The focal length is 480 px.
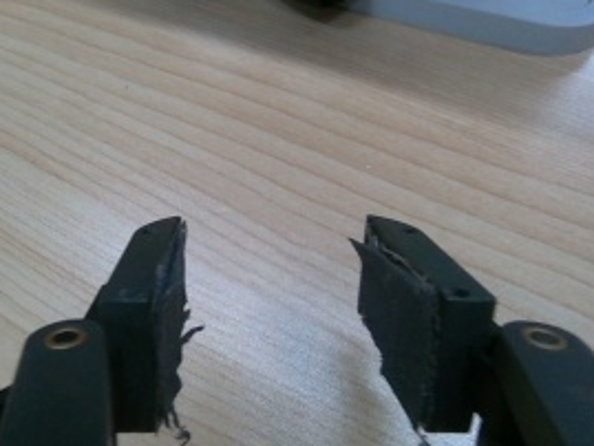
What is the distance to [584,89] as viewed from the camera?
0.595 ft

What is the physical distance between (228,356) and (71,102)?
127 millimetres

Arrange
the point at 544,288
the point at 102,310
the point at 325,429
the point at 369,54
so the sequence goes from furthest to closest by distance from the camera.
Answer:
the point at 369,54 → the point at 544,288 → the point at 325,429 → the point at 102,310

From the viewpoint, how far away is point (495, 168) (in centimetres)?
16.4

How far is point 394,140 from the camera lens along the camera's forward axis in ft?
0.56

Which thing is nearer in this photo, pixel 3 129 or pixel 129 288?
pixel 129 288

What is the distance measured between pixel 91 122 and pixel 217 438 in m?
0.13

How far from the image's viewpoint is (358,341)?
134mm

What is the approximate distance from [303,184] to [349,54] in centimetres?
6.7

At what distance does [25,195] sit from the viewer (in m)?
0.16

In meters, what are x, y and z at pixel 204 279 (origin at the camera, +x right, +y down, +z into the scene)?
(-0.028, 0.017, 0.144)

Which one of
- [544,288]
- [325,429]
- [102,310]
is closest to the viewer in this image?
[102,310]

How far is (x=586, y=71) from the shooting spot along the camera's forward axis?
18.6 centimetres

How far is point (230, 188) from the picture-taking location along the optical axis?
0.16 m

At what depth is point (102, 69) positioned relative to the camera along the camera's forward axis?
198mm

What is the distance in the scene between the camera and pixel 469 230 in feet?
0.50

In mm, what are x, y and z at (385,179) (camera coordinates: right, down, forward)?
(28, -14, 162)

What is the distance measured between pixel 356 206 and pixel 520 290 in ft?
0.17

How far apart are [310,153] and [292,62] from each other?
0.157 feet

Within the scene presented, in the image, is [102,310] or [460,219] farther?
[460,219]

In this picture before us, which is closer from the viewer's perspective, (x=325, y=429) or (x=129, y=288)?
(x=129, y=288)

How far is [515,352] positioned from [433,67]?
146 mm

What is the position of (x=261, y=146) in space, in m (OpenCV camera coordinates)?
(-0.013, -0.027, 0.172)
